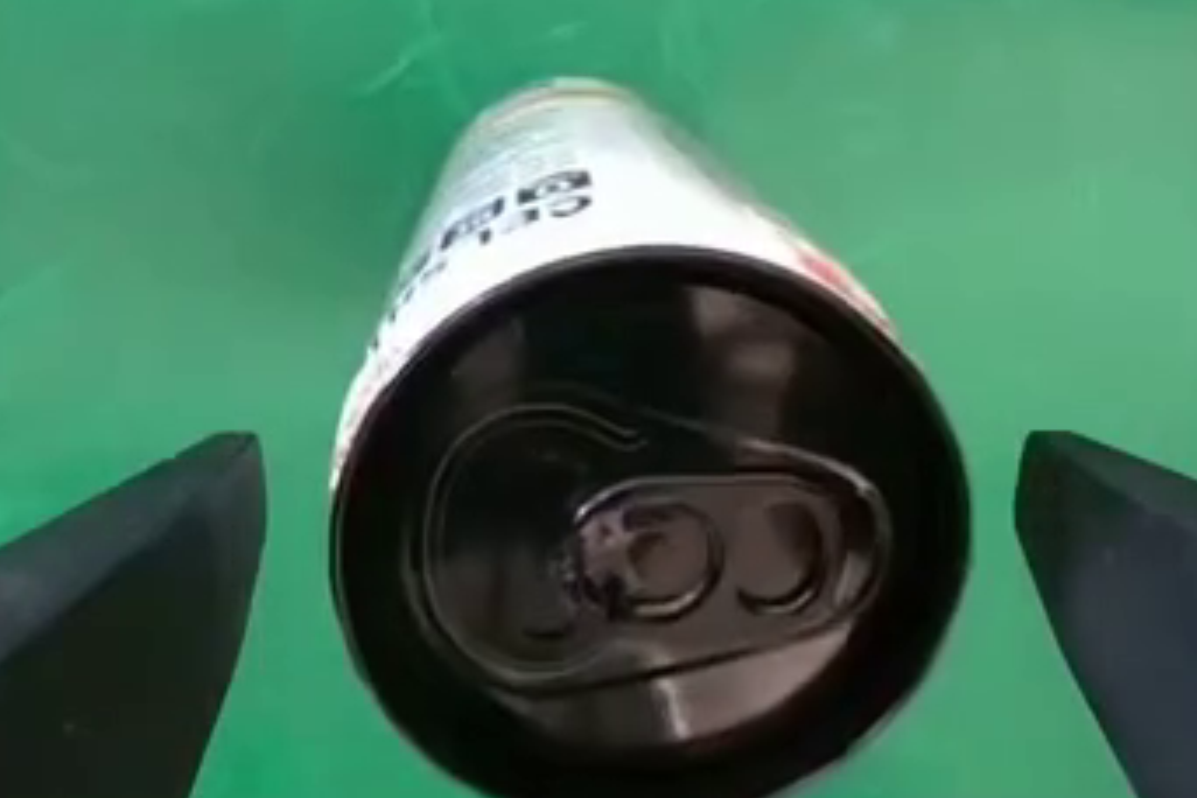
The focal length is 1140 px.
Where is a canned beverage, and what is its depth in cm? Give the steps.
Location: (656, 509)
Edge pixels: (414, 744), (819, 253)
Size in the image = √((819 - 414)² + (744 - 253)²) = 636 px
Real size ≈ 5.3 cm
Distance = focal length × real size / size in the image = 1140 × 5.3 / 636 = 9.5 cm
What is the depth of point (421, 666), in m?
0.095
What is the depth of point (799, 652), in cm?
9.7
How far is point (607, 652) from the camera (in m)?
0.097
